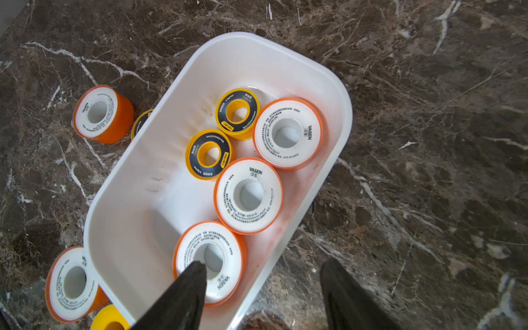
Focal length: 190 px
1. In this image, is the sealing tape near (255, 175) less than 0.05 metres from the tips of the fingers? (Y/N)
N.
